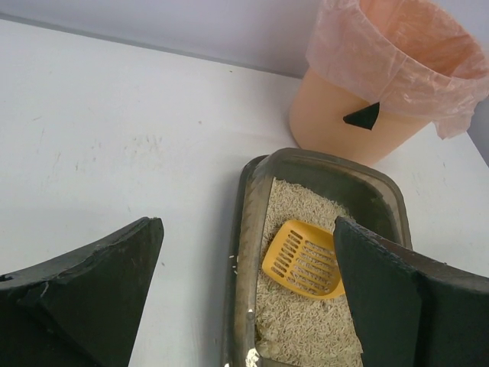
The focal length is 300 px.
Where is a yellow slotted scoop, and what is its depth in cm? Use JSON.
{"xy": [299, 261], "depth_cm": 43.1}
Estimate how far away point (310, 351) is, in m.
0.37
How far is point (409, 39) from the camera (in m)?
0.53
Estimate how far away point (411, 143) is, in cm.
70.5
